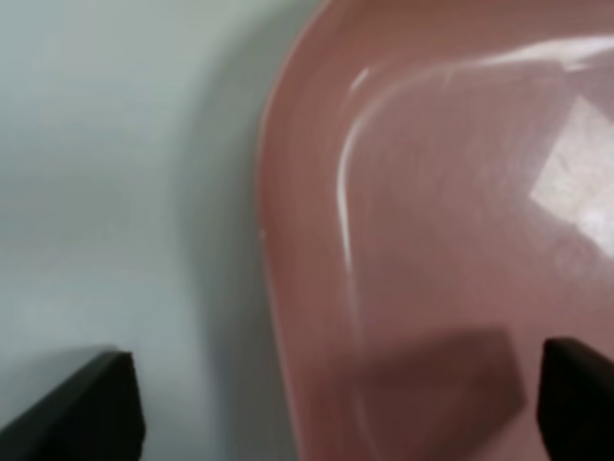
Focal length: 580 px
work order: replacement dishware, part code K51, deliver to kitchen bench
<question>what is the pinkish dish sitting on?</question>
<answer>it's sitting on a pale grey surface.</answer>
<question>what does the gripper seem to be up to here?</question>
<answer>it seems to be reaching down toward the pinkish dish, maybe to pick it up.</answer>
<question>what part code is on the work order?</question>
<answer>the part code is K51.</answer>
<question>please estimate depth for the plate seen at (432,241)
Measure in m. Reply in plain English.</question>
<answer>The depth is 0.131 metres.</answer>
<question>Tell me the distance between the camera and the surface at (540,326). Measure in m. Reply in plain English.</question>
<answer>Somewhere near 0.133 metres.</answer>
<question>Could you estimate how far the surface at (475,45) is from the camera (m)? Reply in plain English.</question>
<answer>The camera is 0.131 metres from the surface at (475,45).</answer>
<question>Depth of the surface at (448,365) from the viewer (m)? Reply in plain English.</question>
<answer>I'd say 0.131 metres.</answer>
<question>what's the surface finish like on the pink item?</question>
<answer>it's smooth and glossy, with bright reflections on it.</answer>
